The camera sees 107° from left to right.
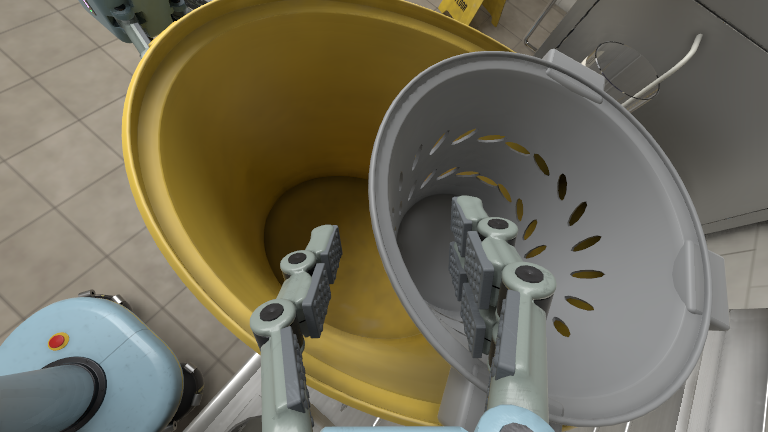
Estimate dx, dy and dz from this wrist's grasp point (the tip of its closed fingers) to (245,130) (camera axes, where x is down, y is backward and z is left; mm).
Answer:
(-95, -124, 135)

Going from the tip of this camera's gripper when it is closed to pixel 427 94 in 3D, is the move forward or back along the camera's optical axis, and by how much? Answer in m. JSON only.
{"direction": "forward", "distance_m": 0.033}

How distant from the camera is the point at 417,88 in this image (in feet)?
0.570

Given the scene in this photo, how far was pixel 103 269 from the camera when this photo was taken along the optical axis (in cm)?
111.3

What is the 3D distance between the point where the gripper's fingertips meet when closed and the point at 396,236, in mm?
131

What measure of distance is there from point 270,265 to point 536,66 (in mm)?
364

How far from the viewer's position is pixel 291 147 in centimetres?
34.8

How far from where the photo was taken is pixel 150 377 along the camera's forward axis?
0.829 m

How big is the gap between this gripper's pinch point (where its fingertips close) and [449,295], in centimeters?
15.3

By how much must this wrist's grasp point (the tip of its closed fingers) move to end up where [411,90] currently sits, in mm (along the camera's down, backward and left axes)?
(-90, -27, -11)

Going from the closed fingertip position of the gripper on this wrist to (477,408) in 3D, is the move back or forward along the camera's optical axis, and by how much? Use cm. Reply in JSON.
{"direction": "back", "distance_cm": 2.2}

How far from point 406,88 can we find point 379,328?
1.062ft

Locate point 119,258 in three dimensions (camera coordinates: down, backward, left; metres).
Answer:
(0.168, -1.136, 1.045)

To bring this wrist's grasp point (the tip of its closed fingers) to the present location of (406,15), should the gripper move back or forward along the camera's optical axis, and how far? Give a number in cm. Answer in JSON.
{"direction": "forward", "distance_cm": 9.0}

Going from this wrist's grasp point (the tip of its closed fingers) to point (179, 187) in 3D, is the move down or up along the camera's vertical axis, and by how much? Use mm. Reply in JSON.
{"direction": "up", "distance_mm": 32}

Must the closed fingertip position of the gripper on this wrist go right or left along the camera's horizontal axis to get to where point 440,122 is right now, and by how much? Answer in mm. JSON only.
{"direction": "right", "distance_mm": 37}

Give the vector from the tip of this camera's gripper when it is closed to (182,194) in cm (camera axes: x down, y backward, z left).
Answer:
(-2.8, -2.7, 12.6)

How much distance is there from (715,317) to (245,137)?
0.370 m

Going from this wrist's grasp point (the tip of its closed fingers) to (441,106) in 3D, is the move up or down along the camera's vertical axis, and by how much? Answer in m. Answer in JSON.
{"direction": "up", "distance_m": 0.092}

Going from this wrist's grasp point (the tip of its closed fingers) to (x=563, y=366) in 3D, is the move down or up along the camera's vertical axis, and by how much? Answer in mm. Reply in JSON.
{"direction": "down", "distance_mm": 74}
